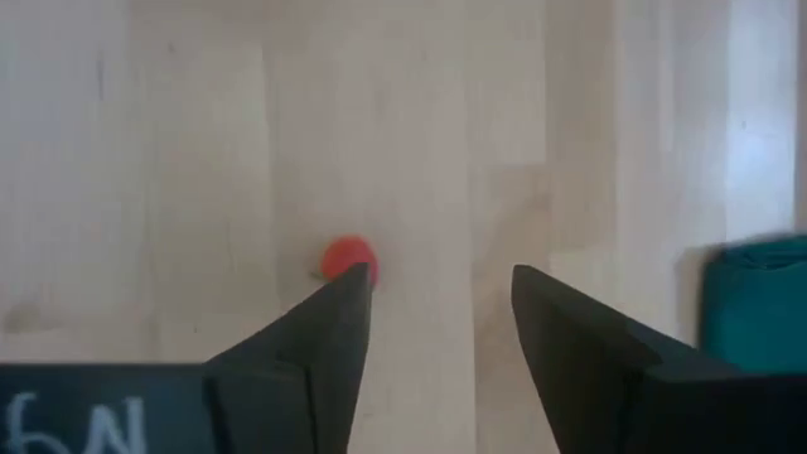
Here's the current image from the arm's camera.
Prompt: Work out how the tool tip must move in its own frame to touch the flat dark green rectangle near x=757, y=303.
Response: 218 millimeters to the right, 83 millimeters down, 134 millimeters forward

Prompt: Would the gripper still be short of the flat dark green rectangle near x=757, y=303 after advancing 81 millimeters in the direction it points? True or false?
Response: true

